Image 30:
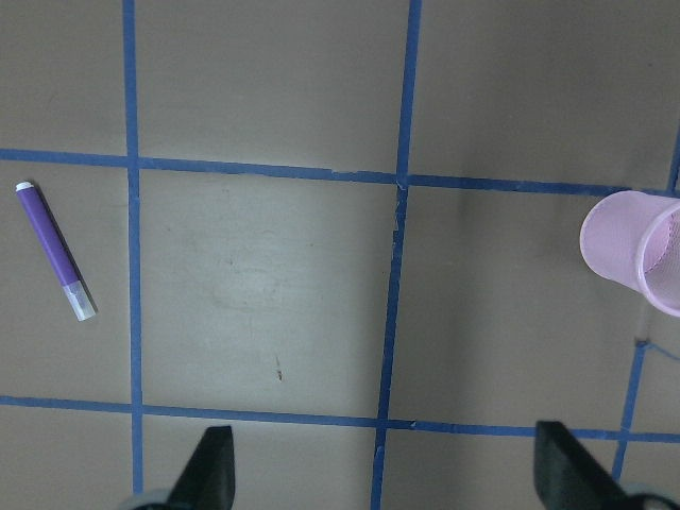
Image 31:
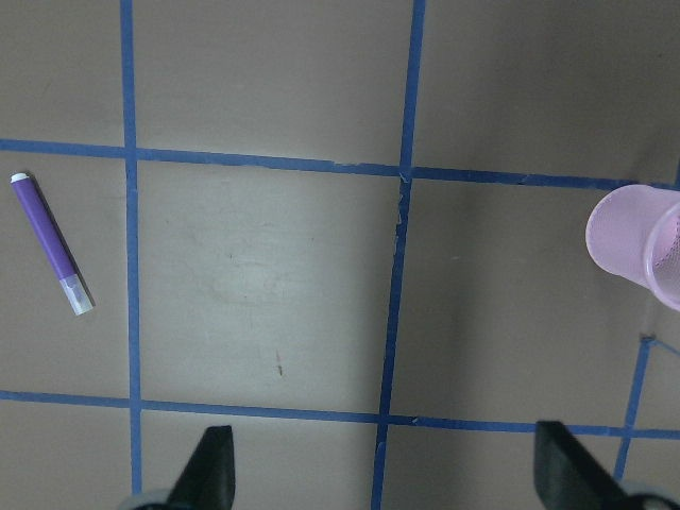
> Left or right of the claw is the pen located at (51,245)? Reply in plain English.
Left!
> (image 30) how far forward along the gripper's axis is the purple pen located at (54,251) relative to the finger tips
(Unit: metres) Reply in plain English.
0.287 metres more.
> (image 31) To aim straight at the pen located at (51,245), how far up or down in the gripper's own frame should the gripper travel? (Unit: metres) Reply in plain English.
Offset is 0.036 metres up.
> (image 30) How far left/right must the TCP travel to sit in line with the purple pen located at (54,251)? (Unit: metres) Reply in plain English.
Roughly 0.274 metres to the left.
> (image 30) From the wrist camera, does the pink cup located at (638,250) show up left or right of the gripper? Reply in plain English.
Hmm, right.
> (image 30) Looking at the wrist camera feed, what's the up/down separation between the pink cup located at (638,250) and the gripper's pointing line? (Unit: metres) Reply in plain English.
0.040 metres up in the wrist view.
